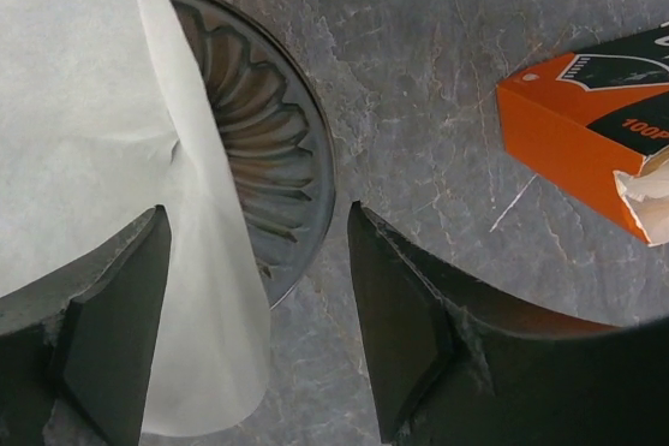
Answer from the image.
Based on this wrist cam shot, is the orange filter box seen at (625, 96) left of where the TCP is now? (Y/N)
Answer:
N
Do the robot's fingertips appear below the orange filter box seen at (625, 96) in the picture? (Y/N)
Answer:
Y.
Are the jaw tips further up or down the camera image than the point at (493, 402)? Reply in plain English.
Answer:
The jaw tips are further up in the camera image.
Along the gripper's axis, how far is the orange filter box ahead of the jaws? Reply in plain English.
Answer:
Estimated 4.7 in.
